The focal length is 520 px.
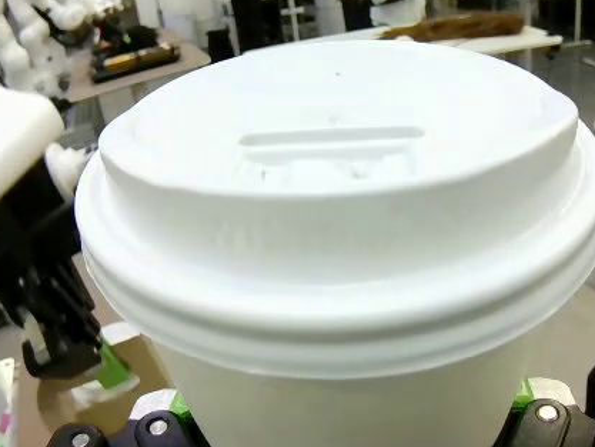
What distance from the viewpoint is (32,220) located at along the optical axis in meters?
0.268

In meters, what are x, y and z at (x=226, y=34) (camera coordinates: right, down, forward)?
(-0.715, -1.845, 4.850)

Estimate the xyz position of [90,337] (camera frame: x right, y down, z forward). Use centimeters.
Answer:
(-13.0, 7.2, 30.3)

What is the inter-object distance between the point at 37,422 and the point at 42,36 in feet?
6.203

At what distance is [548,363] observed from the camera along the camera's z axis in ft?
5.229

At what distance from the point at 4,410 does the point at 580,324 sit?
1.814m

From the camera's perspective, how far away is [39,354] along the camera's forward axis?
28.4 centimetres

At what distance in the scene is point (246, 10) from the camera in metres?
4.097

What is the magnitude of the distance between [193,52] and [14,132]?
2.001m

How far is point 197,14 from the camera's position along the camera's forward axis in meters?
5.496

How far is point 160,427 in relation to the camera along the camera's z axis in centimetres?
9.9

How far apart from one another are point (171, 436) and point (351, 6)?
3.395 metres

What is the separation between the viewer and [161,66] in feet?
6.634

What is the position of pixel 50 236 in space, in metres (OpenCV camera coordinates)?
(-0.143, 0.008, 0.277)

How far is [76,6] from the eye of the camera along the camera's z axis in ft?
6.246

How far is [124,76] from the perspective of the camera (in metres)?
1.995

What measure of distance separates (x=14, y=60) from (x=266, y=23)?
297.9 cm
